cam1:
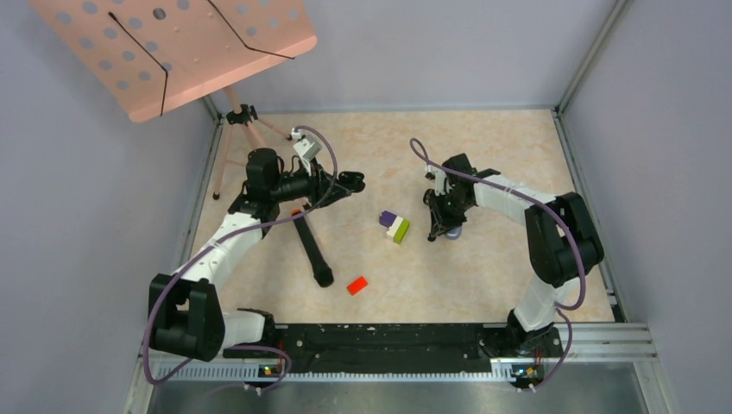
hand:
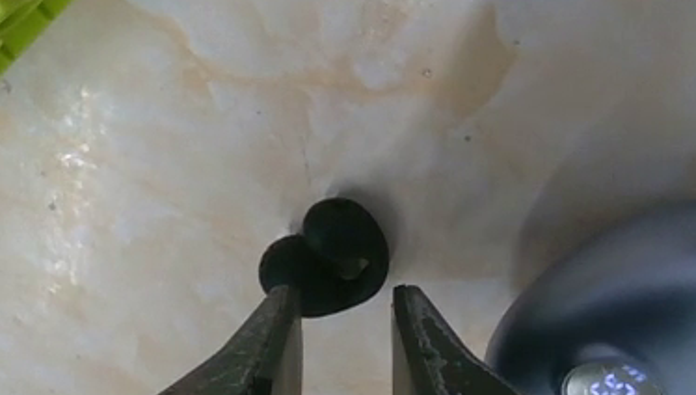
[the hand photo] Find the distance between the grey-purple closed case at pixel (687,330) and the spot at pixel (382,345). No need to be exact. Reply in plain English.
Straight-line distance, the grey-purple closed case at pixel (687,330) to the spot at pixel (382,345): 7 cm.
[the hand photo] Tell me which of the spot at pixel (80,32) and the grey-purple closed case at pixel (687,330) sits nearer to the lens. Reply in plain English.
Of the spot at pixel (80,32) and the grey-purple closed case at pixel (687,330), the camera is closer to the grey-purple closed case at pixel (687,330).
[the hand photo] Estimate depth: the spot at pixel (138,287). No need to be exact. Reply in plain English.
The spot at pixel (138,287) is at a depth of 19 cm.
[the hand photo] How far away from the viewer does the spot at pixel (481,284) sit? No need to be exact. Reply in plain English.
Along the camera's viewing axis, the spot at pixel (481,284) is 16 cm out.
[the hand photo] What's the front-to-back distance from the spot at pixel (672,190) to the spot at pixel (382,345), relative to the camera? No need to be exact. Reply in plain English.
The additional distance from the camera to the spot at pixel (382,345), beyond the spot at pixel (672,190), is 4 cm.
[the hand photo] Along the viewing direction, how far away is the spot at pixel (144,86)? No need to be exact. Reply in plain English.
The depth of the spot at pixel (144,86) is 16 cm.
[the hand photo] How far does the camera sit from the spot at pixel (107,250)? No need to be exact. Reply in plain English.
From where the picture was taken, the spot at pixel (107,250) is about 19 cm away.
